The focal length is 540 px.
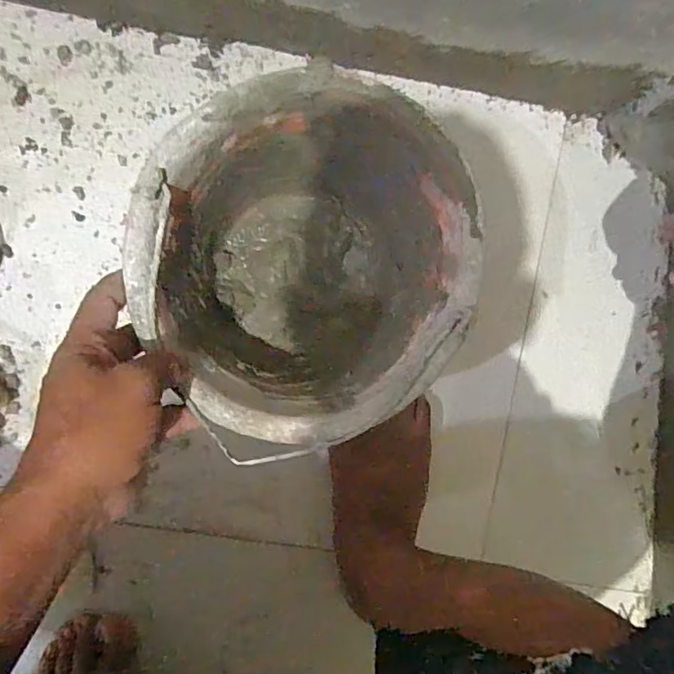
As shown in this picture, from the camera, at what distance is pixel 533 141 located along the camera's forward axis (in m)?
0.551

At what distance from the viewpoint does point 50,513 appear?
0.844 ft

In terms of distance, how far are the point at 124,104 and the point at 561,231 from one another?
1.469 ft

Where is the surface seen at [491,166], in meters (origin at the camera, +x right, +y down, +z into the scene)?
(0.157, -0.173, 0.552)

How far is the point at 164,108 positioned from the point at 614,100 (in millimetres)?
443

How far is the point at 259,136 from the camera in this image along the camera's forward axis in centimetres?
39.7

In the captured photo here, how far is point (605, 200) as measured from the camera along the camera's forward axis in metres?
0.570

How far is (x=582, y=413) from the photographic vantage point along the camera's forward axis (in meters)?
0.570

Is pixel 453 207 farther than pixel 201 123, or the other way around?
pixel 453 207

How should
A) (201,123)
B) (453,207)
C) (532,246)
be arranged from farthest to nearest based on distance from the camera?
(532,246) → (453,207) → (201,123)

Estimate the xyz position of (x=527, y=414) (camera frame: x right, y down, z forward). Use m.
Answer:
(0.200, 0.082, 0.567)

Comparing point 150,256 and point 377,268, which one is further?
point 377,268

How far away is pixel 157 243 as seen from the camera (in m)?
0.356

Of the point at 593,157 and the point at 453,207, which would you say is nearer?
the point at 453,207

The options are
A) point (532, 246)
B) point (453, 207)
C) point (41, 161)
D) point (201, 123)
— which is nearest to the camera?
point (201, 123)

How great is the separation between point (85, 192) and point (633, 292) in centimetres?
55.9

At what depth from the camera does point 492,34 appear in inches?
17.67

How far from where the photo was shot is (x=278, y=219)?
519 millimetres

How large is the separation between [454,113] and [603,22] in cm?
15.5

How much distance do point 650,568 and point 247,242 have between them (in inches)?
21.68

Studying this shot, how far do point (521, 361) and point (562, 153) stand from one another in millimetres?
219

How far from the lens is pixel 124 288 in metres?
0.358

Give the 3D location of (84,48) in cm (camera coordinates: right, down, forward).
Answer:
(-23.0, -26.2, 49.6)
